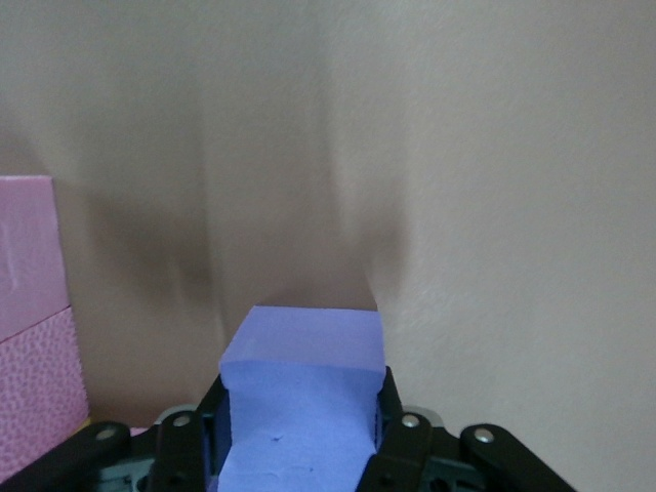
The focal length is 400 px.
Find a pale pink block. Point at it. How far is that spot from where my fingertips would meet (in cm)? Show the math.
Where the fingertips would meet: pixel (306, 400), depth ≈ 16.4 cm
Pale pink block: pixel (33, 279), depth ≈ 16.7 cm
Forward = object depth − fingertip depth = 16.7 − 16.4 = 0.3 cm
Right of the fingertips ≈ -11.6 cm
Down from the fingertips ≈ -5.0 cm
Straight-line distance = √(forward² + right² + down²) = √(0.3² + (-11.6)² + (-5.0)²) = 12.6 cm
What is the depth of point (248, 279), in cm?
18.6
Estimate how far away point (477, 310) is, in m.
0.188
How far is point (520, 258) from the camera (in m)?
0.183
